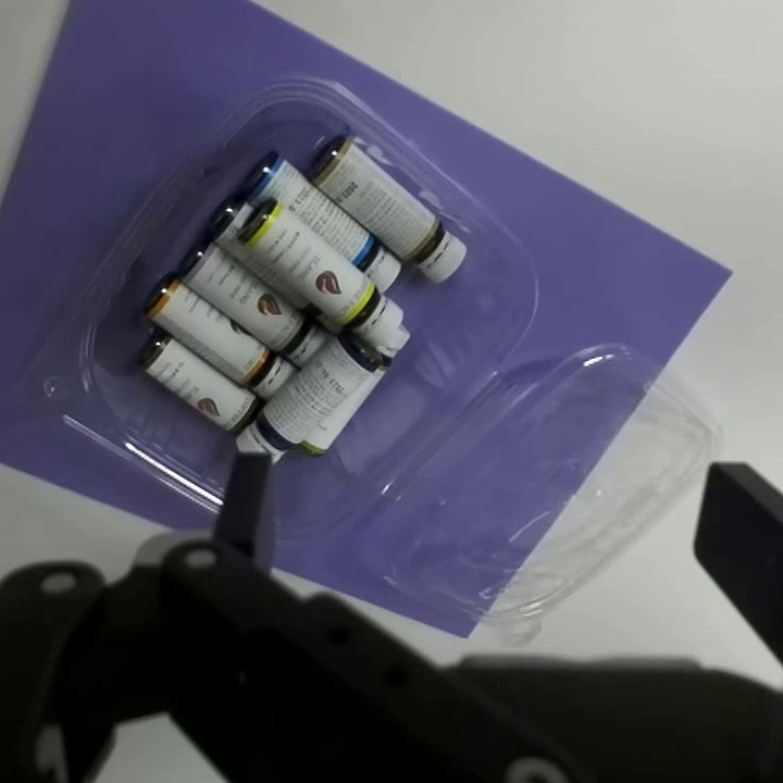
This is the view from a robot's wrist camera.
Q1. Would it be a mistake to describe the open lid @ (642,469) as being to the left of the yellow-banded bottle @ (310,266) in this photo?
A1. yes

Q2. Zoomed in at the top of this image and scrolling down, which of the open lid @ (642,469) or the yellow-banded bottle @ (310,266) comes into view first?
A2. the yellow-banded bottle

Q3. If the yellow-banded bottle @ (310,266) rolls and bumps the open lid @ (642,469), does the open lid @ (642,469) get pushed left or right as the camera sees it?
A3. right

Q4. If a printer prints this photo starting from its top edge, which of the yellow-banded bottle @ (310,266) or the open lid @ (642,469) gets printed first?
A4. the yellow-banded bottle

